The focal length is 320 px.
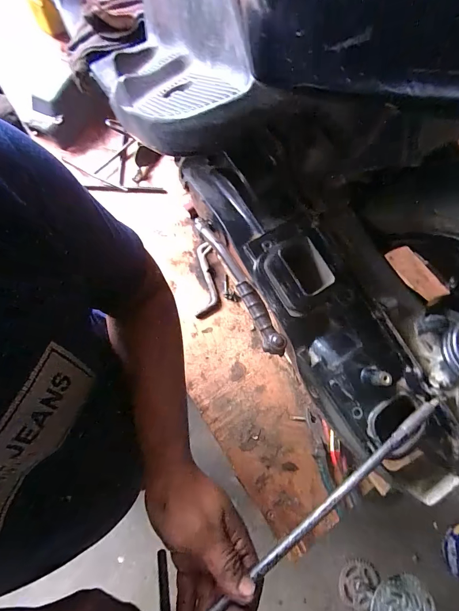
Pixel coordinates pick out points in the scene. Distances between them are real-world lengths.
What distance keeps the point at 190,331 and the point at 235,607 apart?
0.427 meters

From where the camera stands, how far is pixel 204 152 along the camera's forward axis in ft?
0.759

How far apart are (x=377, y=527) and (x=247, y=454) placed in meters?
0.972

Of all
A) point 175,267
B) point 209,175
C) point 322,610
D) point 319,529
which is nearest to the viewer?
point 209,175

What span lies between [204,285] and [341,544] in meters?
1.155

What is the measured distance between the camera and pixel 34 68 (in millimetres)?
871

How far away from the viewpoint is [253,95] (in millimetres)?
197

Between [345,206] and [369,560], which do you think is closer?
[345,206]

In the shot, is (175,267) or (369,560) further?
(369,560)

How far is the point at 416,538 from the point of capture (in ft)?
3.852

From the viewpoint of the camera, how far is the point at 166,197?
72.5 centimetres

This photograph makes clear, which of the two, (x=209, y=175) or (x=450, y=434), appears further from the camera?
(x=209, y=175)

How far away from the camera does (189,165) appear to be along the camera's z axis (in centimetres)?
38.3

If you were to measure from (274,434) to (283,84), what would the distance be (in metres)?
0.559

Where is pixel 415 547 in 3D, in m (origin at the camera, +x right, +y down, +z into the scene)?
(0.668, 0.861, 1.173)

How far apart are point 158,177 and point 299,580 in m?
1.402

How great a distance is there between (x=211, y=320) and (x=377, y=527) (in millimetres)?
1119

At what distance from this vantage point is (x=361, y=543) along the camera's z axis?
3.928ft

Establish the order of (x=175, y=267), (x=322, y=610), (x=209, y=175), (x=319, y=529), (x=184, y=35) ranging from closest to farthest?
(x=184, y=35) < (x=209, y=175) < (x=319, y=529) < (x=175, y=267) < (x=322, y=610)

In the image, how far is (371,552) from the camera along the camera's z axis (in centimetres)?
118.0

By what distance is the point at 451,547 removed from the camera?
116.5cm

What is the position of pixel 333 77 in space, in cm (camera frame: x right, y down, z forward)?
(5.8, -12.8, 17.0)

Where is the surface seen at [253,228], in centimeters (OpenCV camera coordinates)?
(2.7, -8.5, 34.3)
